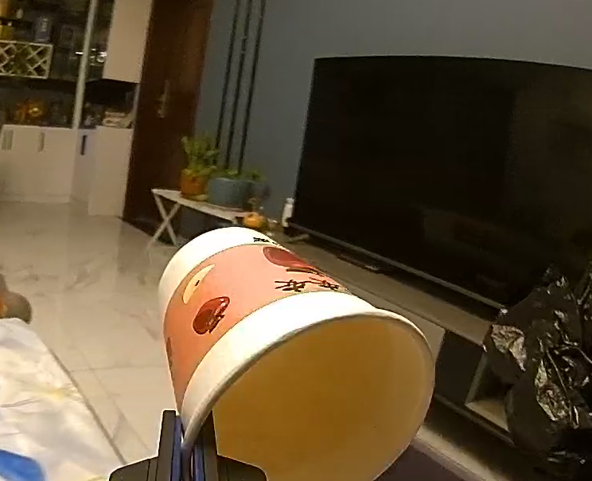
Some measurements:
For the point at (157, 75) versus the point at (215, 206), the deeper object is the point at (157, 75).
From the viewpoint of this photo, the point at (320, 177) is 2.19m away.
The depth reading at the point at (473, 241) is 1.63m.
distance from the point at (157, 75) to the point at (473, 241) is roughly 3.25m
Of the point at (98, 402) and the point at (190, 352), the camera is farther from the point at (98, 402).
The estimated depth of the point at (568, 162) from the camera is 1.35m.
